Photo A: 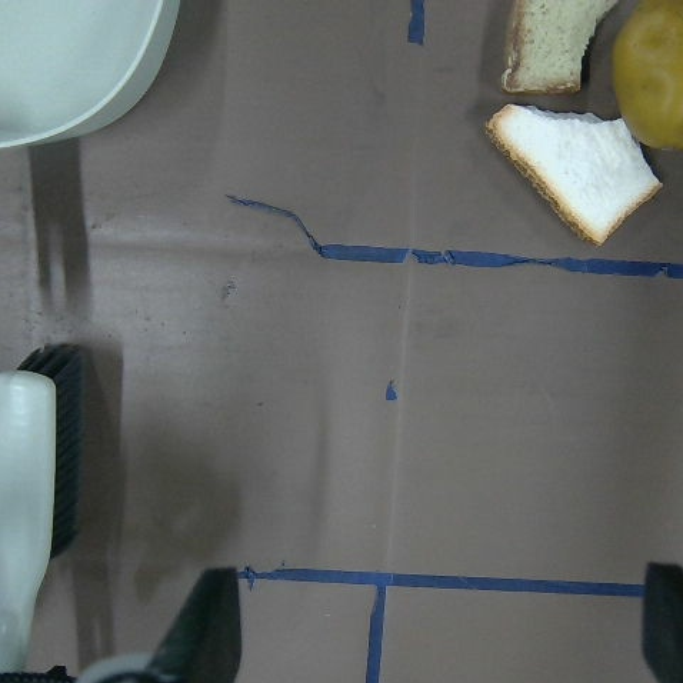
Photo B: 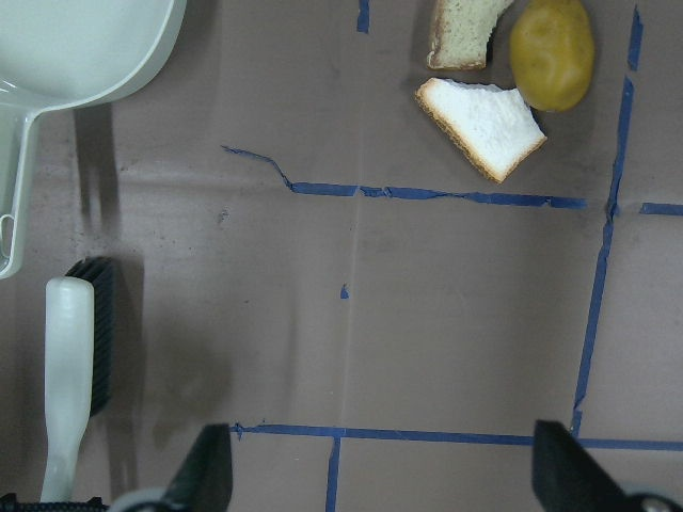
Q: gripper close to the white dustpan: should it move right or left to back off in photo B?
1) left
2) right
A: 2)
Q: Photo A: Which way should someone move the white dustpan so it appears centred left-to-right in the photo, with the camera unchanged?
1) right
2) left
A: 1)
